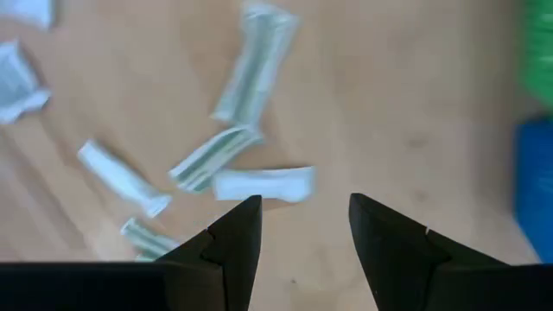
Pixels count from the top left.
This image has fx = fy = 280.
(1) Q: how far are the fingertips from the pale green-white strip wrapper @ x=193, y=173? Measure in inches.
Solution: 6.2 inches, roughly.
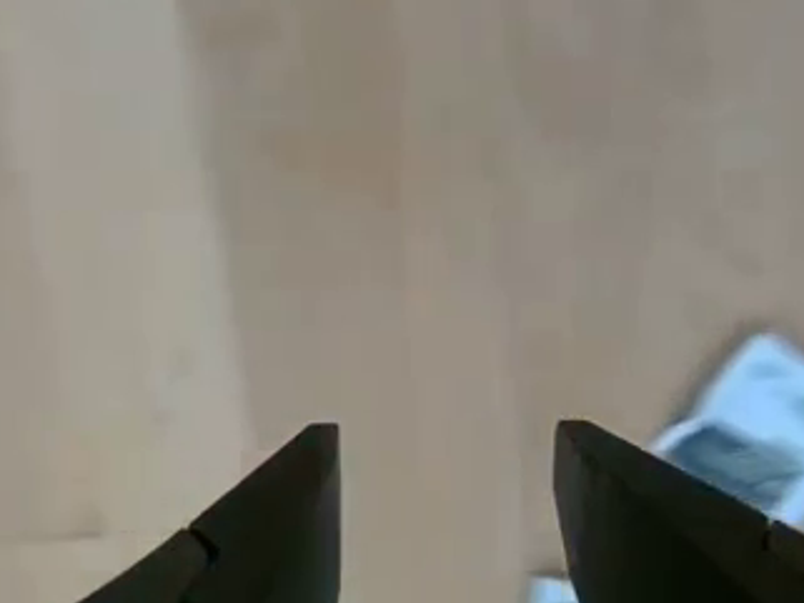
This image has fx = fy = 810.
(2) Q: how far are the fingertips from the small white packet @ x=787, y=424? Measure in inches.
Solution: 5.9 inches, roughly.
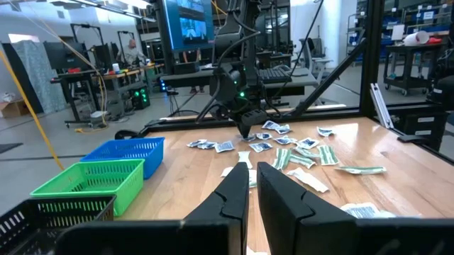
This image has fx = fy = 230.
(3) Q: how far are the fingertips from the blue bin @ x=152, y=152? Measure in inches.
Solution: 16.3 inches, roughly.
